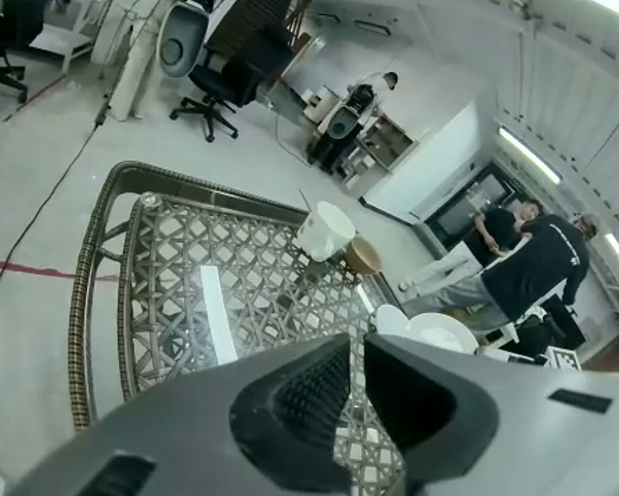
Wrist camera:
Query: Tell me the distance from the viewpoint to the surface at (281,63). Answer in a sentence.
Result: The surface at (281,63) sits 1.5 metres from the camera.
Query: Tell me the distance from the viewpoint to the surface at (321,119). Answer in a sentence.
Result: The surface at (321,119) sits 3.8 metres from the camera.
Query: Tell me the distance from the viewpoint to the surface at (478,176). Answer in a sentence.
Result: The surface at (478,176) sits 3.8 metres from the camera.
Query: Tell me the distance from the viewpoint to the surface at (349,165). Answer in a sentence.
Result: The surface at (349,165) sits 3.3 metres from the camera.
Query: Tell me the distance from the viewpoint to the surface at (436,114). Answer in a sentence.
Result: The surface at (436,114) sits 2.4 metres from the camera.
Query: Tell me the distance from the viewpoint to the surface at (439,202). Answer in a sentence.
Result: The surface at (439,202) sits 4.4 metres from the camera.
